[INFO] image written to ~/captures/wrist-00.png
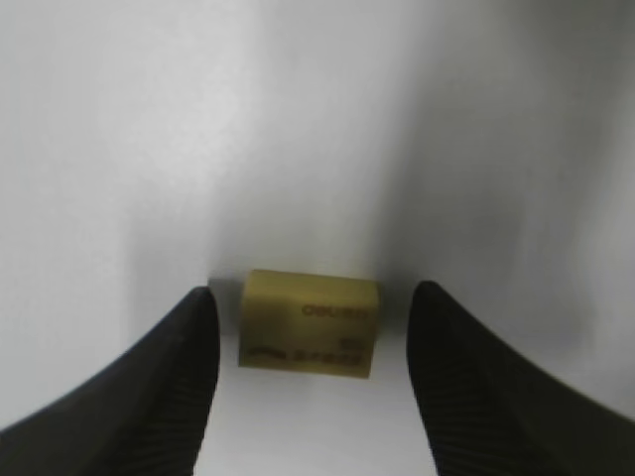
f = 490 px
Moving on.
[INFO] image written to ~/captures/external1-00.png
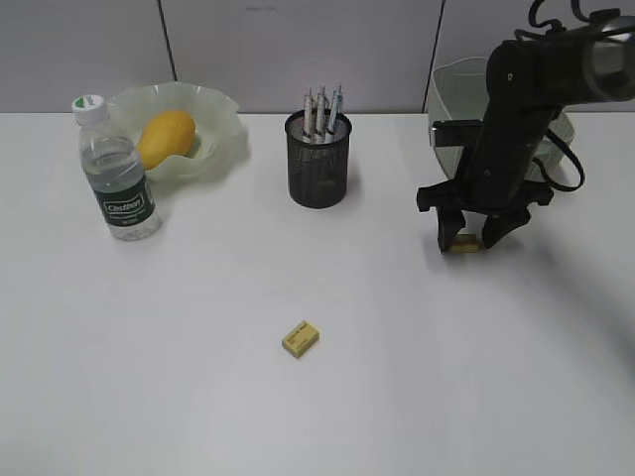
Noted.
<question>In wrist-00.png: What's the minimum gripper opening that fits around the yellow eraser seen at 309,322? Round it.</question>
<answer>0.02 metres.</answer>
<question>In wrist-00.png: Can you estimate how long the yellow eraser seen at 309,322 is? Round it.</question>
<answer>0.03 metres.</answer>
